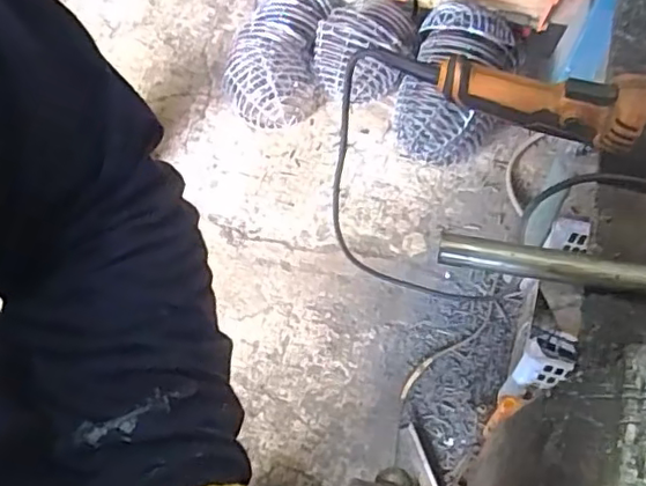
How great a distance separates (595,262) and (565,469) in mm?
269

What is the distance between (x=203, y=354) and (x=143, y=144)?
0.110 meters

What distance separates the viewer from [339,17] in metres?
1.680

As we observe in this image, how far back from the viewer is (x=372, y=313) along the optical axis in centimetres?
142.7

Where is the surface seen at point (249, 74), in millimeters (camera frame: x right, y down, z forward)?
(-183, -430, 1685)

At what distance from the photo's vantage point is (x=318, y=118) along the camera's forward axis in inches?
66.99

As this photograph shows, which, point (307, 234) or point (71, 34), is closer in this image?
point (71, 34)

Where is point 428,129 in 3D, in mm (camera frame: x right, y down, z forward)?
(254, -272, 1535)

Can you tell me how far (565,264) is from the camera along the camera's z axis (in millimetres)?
443

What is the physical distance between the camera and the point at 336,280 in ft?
4.805

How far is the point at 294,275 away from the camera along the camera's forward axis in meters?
1.483

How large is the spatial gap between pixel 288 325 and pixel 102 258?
1125 mm

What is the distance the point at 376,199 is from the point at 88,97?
4.171 ft

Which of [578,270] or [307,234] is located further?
[307,234]

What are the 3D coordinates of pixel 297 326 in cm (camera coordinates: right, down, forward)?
(-4.9, 17.8, 142.1)

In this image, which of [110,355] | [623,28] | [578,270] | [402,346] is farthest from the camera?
[402,346]

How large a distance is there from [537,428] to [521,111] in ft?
1.034

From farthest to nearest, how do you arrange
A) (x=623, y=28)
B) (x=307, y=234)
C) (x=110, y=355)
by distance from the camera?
1. (x=307, y=234)
2. (x=623, y=28)
3. (x=110, y=355)

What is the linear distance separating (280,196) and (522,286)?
2.014 ft

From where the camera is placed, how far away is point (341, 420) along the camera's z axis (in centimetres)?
130.8

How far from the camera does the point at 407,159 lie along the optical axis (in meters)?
1.614

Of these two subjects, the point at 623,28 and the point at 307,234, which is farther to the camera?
the point at 307,234

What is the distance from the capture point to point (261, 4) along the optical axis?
1850mm
